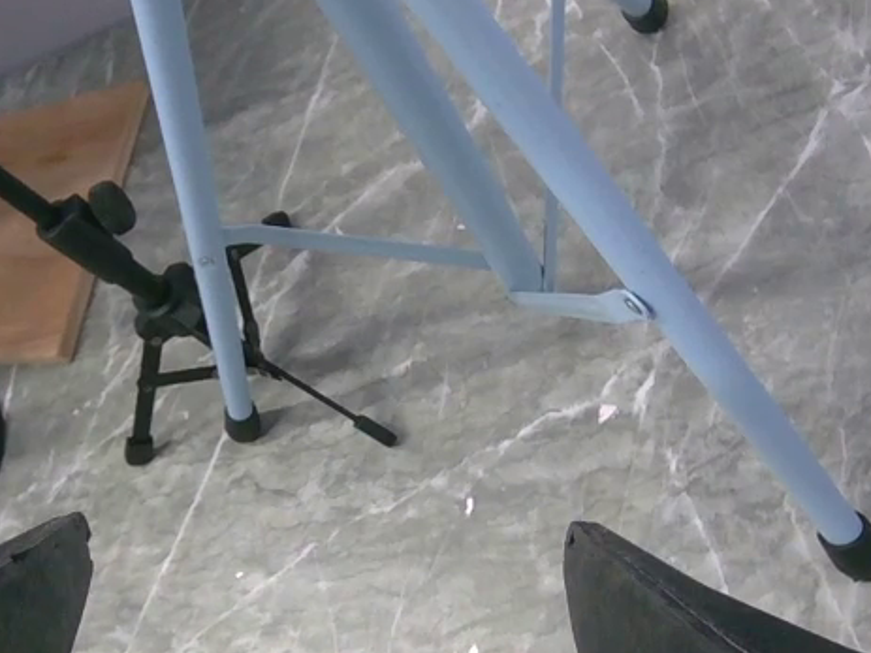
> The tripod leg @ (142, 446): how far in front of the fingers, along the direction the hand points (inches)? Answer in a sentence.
The forward distance from the fingertips along the gripper's pointing direction to the tripod leg @ (142, 446) is 8.5 in.
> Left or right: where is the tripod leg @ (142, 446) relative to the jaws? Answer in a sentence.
Relative to the end effector, the tripod leg @ (142, 446) falls on the left.
